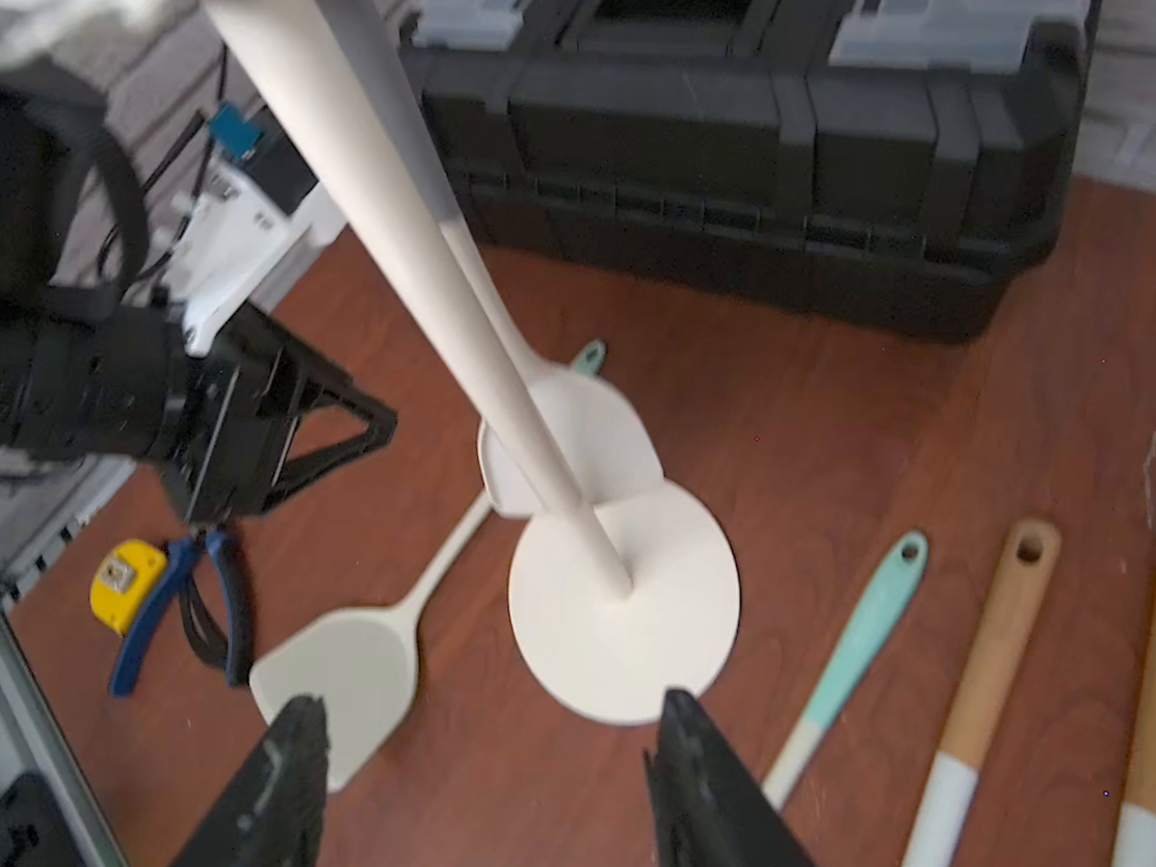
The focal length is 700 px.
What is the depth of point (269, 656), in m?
0.449
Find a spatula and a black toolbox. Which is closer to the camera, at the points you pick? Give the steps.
Spatula: at (350, 657), depth ≈ 44.9 cm
Black toolbox: at (759, 95), depth ≈ 35.7 cm
Compare the depths: 35.7 < 44.9
Closer to the camera: black toolbox
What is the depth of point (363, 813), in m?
0.416
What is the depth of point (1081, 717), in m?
0.333
